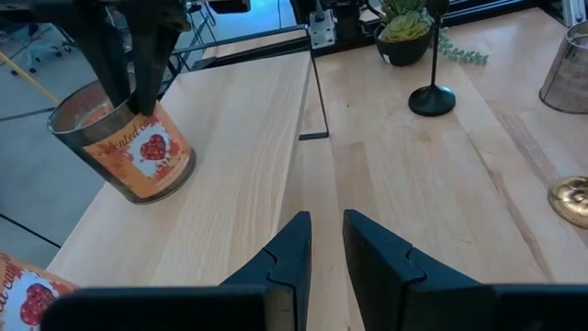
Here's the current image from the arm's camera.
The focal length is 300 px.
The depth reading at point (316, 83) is 23.3 inches.
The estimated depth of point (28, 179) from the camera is 90.0 inches.
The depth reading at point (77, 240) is 10.1 inches.
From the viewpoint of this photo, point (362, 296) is 3.3 inches away.
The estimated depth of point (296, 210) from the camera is 16.0 inches.
